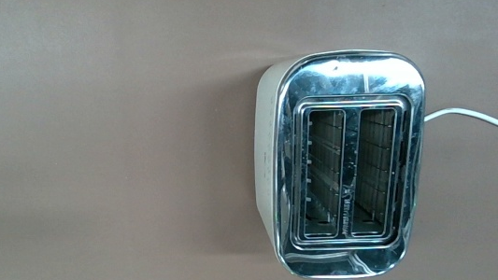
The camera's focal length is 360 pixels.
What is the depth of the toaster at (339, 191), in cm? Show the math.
True size ≈ 24.5 cm
Opposite edges: (339, 51), (339, 277)
Size in pixels = 277 − 51 = 226 px
Depth = focal length × true size ÷ size in pixels = 360 × 24.5 ÷ 226 = 39.0 cm
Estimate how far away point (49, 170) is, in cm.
56.3
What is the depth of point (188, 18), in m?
0.509
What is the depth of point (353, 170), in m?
0.376
